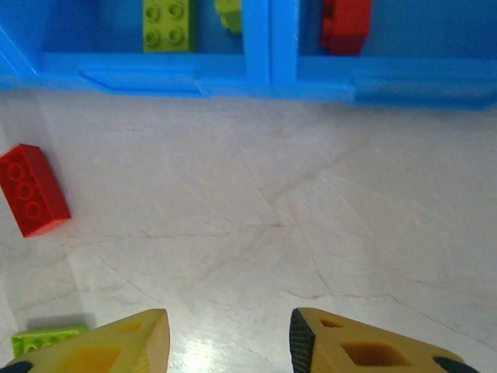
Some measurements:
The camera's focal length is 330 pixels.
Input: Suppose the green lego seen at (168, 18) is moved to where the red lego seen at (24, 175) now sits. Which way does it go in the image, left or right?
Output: left
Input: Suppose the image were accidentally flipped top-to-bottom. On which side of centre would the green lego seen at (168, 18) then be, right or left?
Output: left
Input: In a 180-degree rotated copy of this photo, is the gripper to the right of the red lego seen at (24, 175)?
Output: no
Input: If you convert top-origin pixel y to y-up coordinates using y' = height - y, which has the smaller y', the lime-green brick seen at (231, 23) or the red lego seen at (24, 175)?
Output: the red lego
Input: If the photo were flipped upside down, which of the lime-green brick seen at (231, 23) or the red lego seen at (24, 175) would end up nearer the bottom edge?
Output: the lime-green brick
